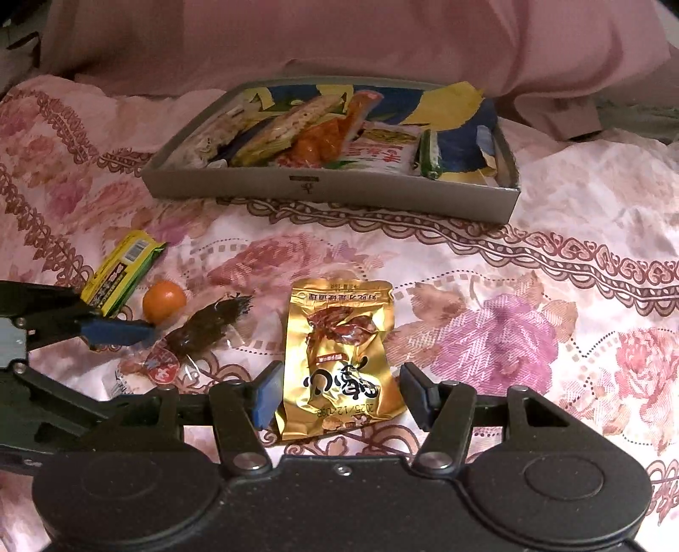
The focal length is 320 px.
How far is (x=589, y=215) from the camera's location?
8.92 inches

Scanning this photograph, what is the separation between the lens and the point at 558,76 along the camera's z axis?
0.281 m

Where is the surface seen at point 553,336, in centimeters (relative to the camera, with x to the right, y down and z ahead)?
(13.3, 2.7, 16.8)

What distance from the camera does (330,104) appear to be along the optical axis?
0.934 feet

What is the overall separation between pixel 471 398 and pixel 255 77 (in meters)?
0.576

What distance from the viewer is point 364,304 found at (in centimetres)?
16.9

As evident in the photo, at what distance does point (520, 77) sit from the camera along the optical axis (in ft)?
1.021

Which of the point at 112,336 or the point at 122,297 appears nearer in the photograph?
the point at 112,336

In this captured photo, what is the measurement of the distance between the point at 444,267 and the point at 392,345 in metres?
0.071

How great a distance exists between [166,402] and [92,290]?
216 millimetres

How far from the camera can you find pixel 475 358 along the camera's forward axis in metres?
0.165

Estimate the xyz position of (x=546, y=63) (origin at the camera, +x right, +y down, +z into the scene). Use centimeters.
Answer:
(27.2, -30.8, 27.2)

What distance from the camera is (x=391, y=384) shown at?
142 mm

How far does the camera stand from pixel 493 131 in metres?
0.276

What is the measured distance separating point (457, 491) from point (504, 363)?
5.24 inches

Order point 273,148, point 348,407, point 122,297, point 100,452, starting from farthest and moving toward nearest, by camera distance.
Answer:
1. point 273,148
2. point 122,297
3. point 348,407
4. point 100,452

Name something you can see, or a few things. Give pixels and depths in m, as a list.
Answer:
- shallow grey cardboard box (340, 187): 0.239 m
- orange (164, 300): 0.198 m
- gold snack packet (344, 353): 0.149 m

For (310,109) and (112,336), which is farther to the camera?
(310,109)
